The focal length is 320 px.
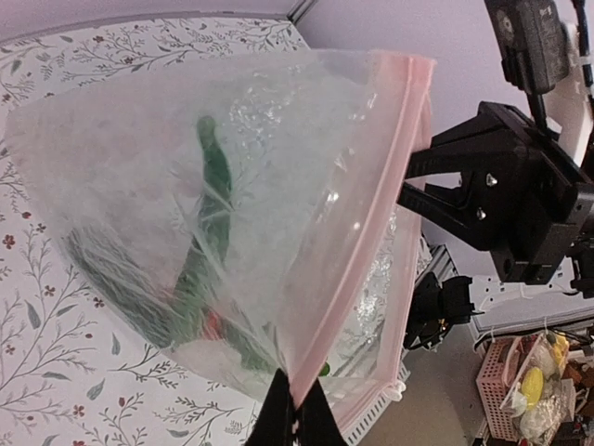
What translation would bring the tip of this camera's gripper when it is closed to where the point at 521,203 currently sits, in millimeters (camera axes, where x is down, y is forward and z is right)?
(-60, 38, 115)

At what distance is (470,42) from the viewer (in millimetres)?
511

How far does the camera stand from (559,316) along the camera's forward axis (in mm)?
558

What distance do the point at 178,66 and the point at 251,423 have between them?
22.21 inches

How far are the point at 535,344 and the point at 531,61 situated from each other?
84.9cm

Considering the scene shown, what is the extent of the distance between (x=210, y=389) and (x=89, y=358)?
153 mm

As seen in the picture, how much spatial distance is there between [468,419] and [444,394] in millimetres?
156

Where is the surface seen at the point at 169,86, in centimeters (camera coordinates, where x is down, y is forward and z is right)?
(-21.8, 46.4, -20.5)

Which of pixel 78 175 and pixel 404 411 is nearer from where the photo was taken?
pixel 78 175

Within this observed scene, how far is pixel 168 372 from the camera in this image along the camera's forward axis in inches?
12.94

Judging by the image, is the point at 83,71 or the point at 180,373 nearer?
the point at 180,373

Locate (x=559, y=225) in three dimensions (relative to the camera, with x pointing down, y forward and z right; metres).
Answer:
(0.003, 0.108, 0.119)

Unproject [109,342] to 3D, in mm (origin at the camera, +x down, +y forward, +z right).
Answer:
(141, 302, -212)

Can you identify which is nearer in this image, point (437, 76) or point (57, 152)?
point (57, 152)

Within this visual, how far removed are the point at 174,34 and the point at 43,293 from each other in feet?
1.595

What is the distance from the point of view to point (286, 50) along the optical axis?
65.9cm

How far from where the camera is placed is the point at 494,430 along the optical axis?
642 millimetres

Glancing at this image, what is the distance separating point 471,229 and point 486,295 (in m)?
0.402

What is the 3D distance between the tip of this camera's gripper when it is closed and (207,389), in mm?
318

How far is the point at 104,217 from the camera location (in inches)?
13.86

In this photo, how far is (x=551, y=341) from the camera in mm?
707

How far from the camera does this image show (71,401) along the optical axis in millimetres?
251

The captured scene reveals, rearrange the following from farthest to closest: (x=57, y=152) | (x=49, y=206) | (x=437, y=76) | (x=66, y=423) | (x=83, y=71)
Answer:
(x=437, y=76) → (x=83, y=71) → (x=57, y=152) → (x=49, y=206) → (x=66, y=423)

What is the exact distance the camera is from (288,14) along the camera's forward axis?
28.99 inches

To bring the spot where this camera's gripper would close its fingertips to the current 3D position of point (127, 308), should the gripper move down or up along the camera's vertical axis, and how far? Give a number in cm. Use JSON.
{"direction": "down", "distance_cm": 5.5}

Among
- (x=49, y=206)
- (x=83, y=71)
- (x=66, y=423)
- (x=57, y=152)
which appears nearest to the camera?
(x=66, y=423)

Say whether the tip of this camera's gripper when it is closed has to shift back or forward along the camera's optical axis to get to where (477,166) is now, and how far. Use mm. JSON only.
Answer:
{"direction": "forward", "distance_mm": 39}
